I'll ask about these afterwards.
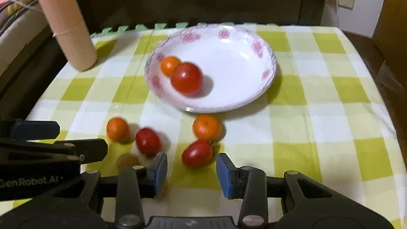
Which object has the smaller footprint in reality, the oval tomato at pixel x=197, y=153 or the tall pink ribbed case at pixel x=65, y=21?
The oval tomato.
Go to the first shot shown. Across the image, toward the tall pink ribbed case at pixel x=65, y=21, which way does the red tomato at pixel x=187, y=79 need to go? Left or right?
Left.
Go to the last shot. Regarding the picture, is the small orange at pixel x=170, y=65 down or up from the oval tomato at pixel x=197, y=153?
Up.
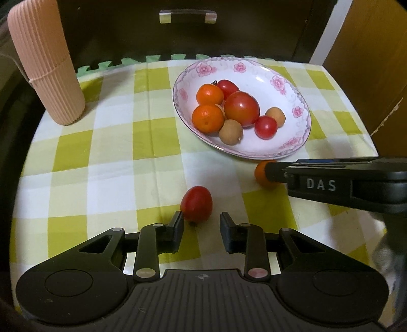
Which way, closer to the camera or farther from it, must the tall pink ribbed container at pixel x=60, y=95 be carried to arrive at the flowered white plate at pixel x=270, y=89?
Farther.
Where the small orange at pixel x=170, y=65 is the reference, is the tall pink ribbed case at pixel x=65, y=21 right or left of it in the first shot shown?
Left.
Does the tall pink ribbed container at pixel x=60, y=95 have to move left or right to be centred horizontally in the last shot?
Right.
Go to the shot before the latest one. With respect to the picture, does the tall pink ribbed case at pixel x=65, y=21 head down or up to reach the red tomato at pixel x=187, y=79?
Down.
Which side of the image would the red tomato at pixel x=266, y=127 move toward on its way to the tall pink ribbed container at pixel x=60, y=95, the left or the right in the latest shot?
Left.
